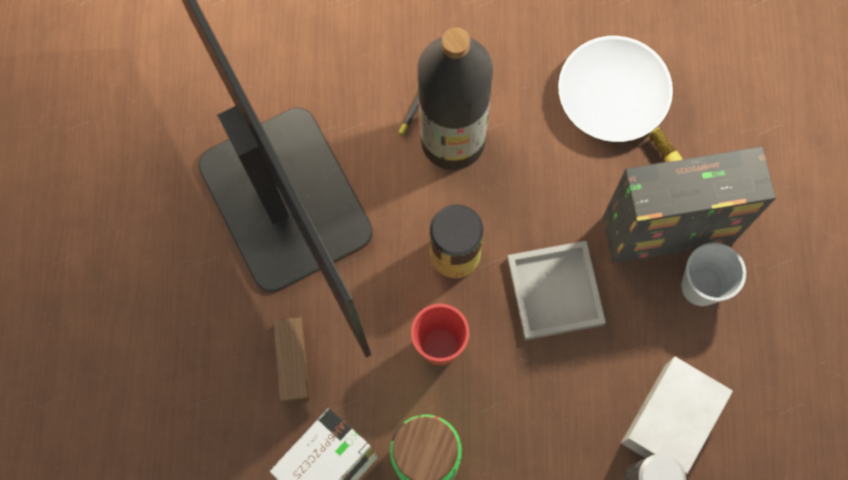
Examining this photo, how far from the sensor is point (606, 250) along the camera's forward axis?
4.941 ft

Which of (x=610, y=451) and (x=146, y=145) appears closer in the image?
(x=610, y=451)

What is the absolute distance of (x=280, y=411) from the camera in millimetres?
1456

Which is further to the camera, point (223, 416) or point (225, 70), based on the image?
point (223, 416)

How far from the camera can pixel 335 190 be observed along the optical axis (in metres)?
1.523

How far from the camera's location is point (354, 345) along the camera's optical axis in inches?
58.16

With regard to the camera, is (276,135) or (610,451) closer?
(610,451)

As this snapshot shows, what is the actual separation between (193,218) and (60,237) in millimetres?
178

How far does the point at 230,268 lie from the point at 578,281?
0.457 metres

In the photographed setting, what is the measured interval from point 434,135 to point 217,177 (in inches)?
12.16

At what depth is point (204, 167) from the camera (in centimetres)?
153.4

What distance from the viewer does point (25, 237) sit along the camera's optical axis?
4.994ft

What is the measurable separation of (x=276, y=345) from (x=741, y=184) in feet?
1.978

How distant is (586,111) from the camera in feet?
5.096

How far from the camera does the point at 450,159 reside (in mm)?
1497

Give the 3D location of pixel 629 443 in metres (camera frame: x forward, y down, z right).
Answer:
(1.406, 0.250, 0.252)

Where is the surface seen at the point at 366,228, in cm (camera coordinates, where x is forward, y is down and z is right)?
(150.8, -1.5, -7.6)
